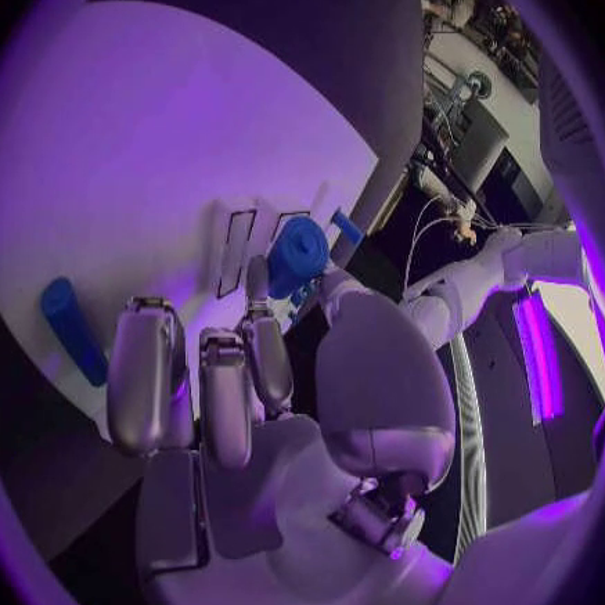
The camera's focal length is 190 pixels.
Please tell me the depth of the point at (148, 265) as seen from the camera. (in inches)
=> 2.8 in
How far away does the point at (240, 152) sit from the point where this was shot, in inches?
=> 3.2 in
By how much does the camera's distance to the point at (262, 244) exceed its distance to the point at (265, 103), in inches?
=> 2.1 in
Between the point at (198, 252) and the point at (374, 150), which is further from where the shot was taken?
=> the point at (374, 150)
